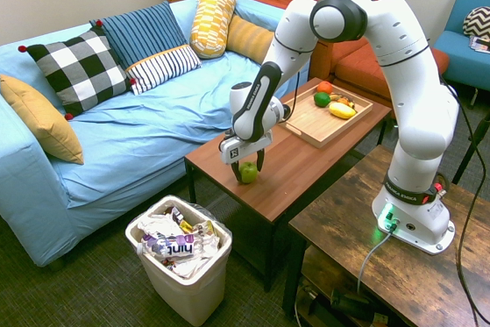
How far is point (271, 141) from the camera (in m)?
1.224
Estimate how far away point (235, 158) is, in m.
1.148
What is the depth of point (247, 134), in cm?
98.1
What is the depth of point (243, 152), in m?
1.161
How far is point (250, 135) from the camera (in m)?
0.980
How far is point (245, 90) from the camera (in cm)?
105.7
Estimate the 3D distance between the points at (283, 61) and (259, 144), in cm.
38.7
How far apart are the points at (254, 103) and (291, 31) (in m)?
0.213
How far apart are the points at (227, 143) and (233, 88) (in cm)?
17.9
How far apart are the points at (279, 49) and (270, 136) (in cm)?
39.7
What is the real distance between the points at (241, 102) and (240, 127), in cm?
11.2
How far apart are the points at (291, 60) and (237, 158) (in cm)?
41.4
